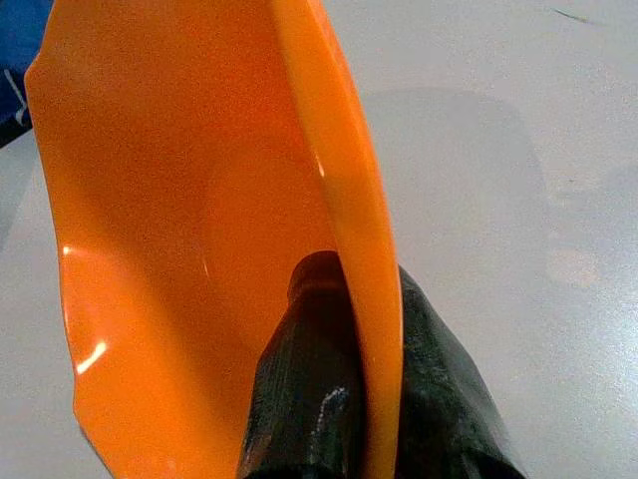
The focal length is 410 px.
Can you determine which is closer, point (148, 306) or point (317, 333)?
point (317, 333)

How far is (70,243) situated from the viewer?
204mm

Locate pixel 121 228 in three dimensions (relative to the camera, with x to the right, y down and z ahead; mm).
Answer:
(-92, -4, 192)

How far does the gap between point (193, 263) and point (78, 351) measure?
7.7 centimetres

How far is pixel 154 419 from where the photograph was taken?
0.180 metres

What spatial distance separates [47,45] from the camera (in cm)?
15.0

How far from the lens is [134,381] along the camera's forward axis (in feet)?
0.615

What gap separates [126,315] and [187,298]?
0.120 feet

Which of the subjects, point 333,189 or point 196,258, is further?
point 196,258

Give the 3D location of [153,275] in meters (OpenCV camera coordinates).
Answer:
(-0.077, 0.019, 0.192)

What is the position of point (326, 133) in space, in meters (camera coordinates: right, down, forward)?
(0.001, -0.014, 0.056)

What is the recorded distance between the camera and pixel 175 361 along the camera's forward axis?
185mm

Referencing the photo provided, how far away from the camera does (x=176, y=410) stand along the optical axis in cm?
17.9

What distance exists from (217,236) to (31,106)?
0.099m

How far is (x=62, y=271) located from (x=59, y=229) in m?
0.021

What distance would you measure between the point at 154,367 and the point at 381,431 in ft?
0.516

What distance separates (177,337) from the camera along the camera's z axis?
0.187 m

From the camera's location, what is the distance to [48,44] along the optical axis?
149 millimetres

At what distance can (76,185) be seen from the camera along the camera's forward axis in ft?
0.621

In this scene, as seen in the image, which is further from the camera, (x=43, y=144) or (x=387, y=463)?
(x=43, y=144)

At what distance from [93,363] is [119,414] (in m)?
0.029
